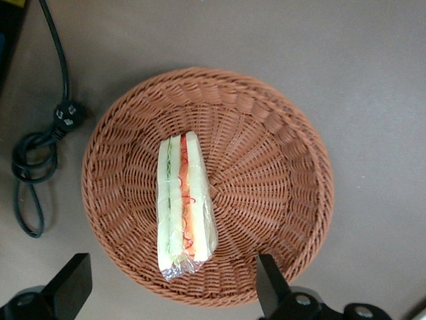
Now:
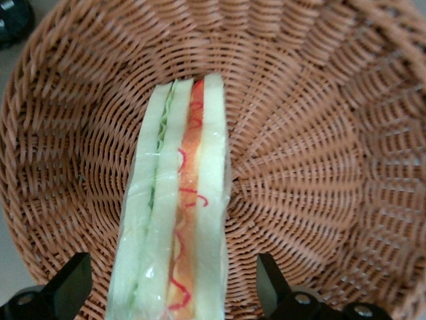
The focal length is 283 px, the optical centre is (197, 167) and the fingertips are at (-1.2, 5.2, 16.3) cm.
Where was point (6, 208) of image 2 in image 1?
[92, 222]
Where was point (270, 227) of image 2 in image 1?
[241, 208]
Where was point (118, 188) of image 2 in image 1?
[149, 200]
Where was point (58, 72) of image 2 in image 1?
[108, 144]
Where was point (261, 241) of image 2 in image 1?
[237, 217]
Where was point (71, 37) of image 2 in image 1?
[113, 127]
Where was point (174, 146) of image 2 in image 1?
[175, 175]
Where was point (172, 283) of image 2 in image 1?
[184, 238]
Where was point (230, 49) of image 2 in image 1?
[198, 114]
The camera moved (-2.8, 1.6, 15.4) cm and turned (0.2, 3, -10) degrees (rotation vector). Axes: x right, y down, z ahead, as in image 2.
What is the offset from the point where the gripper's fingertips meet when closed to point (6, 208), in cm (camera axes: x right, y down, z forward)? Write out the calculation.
Same point in image 1: (92, 222)
Lens distortion: small
With the camera's turn undone = (92, 222) rotated by (-0.2, -3, 10) degrees = (66, 203)
Shift in x = 66 − 6 = 60 px
Pixels from centre = 66 − 197 = -131 px
Depth = (focal length × move right − pixels from centre × move ahead) / shift = (283 × (-2.8) − (-131) × 15.4) / 60 = (-792.4 − (-2017.4)) / 60 = 1225 / 60 = 20.4 cm
Right of the camera = (x − centre x) × depth / focal length = (6 − 197) × 20.4 / 283 = -13.8 cm
Down from the camera = (y − centre y) × depth / focal length = (208 − 167) × 20.4 / 283 = 3.0 cm
Offset = (right, down, depth) − fingertips = (-13.8, 3.0, 20.4) − (-1.2, 5.2, 16.3) = (-12.6, -2.2, 4.1) cm
Between the fingers? no
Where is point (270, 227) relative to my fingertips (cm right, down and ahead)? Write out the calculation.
Same point in image 1: (241, 208)
Lens distortion: small
With the camera's turn undone = (241, 208) rotated by (-0.2, -3, 10) degrees = (218, 214)
Shift in x = 218 − 270 = -52 px
Pixels from centre = 218 − 197 = 21 px
Depth = (focal length × move right − pixels from centre × move ahead) / shift = (283 × (-2.8) − 21 × 15.4) / (-52) = (-792.4 − 323.4) / (-52) = -1115.8 / (-52) = 21.5 cm
Right of the camera = (x − centre x) × depth / focal length = (270 − 197) × 21.5 / 283 = 5.5 cm
Down from the camera = (y − centre y) × depth / focal length = (227 − 167) × 21.5 / 283 = 4.6 cm
Offset = (right, down, depth) − fingertips = (5.5, 4.6, 21.5) − (-1.2, 5.2, 16.3) = (6.7, -0.6, 5.2) cm
Between the fingers? no
